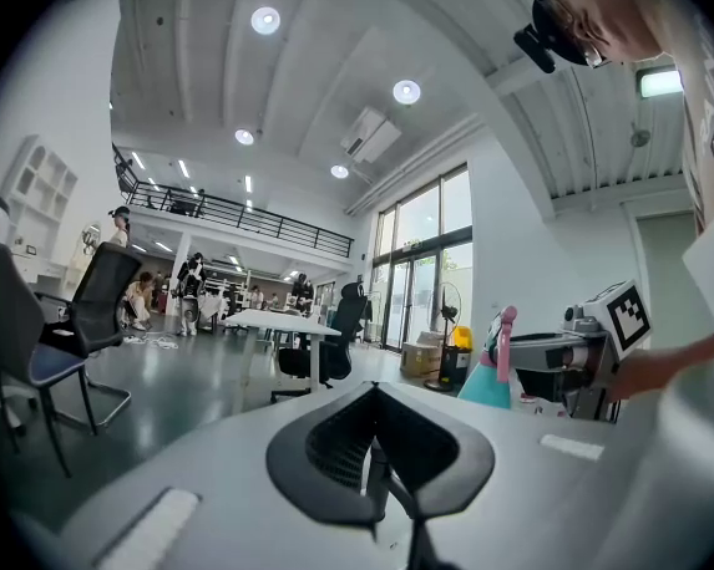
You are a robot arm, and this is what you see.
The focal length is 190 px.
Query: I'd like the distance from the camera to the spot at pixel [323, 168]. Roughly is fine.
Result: Around 6.1 m
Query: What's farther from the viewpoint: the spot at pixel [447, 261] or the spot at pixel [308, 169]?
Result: The spot at pixel [308, 169]
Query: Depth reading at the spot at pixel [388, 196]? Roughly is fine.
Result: Around 5.4 m
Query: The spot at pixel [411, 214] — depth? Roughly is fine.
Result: Around 4.9 m
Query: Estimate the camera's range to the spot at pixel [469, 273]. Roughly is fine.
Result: Around 3.2 m
